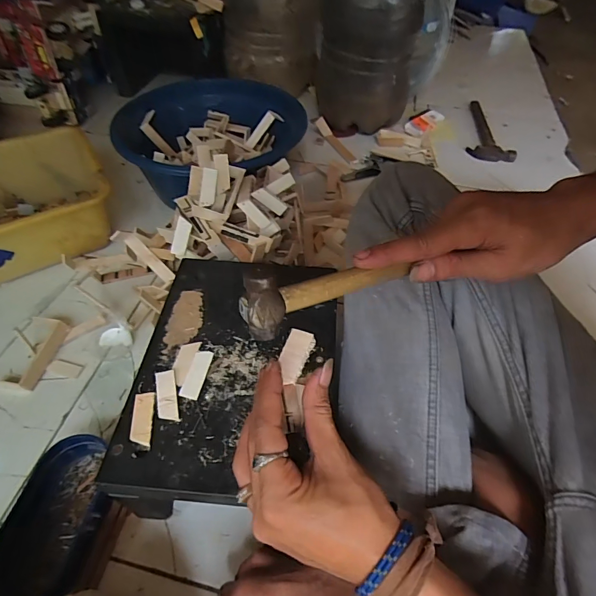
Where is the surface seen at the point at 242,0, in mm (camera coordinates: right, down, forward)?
(-119, -640, 854)

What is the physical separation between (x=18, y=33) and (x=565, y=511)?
1110 mm

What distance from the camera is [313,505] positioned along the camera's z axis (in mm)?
238

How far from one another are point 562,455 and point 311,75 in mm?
1052

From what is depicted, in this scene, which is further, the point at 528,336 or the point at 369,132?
the point at 369,132

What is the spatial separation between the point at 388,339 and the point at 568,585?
0.758ft

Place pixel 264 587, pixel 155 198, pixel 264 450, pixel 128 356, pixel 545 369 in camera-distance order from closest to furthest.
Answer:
pixel 264 450, pixel 264 587, pixel 545 369, pixel 128 356, pixel 155 198

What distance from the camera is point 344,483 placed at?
0.828ft

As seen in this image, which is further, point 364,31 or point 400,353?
point 364,31

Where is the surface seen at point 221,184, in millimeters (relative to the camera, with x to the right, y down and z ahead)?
(-103, -152, 531)

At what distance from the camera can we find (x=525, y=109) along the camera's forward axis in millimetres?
1110

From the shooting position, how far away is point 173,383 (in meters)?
0.390

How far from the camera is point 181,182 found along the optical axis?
64.5 centimetres

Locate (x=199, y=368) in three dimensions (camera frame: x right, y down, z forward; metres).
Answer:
(-0.100, 0.072, 0.403)

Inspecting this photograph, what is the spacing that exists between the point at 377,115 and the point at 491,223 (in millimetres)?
786

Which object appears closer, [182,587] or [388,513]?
[388,513]

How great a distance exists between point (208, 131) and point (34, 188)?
35.3 cm

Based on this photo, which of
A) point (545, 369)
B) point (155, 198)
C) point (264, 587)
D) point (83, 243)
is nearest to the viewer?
point (264, 587)

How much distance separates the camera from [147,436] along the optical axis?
361mm

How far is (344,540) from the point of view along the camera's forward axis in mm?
238

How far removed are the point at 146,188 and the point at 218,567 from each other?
66.5cm

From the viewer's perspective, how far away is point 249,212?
0.541 m

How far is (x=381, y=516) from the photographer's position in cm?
24.7
